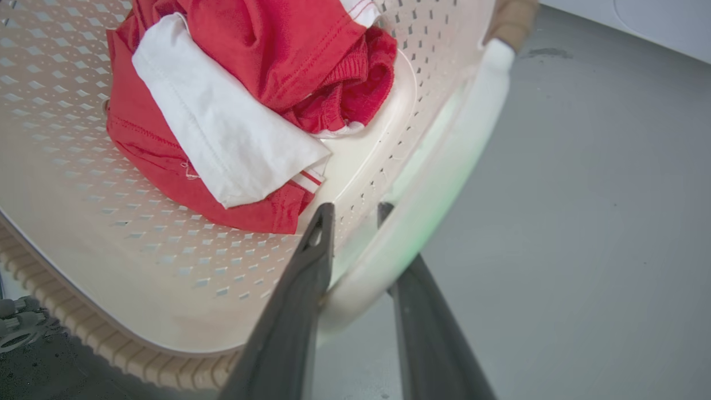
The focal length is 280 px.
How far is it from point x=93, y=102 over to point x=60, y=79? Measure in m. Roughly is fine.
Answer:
Roughly 0.03 metres in a straight line.
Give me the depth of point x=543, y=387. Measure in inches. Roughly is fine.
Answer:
Close to 12 inches.
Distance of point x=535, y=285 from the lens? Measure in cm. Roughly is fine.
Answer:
It's about 31 centimetres away.
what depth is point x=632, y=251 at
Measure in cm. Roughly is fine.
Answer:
Close to 30 centimetres.
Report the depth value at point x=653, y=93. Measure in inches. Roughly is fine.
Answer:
Point x=653, y=93 sits about 12 inches away.
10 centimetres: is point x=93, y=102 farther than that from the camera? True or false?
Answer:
true
